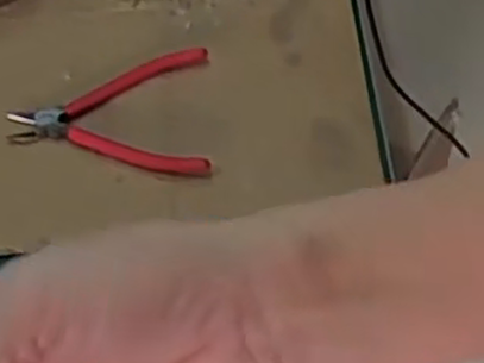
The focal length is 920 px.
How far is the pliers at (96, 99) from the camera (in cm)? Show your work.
Edges: (9, 138), (207, 50)
True size parallel to the image plane ≈ 16.3 cm
Size in pixels = √((207 − 9)² + (138 − 50)²) = 217 px
Distance from the camera = focal length × true size ÷ size in pixels = 920 × 16.3 ÷ 217 = 69.1 cm
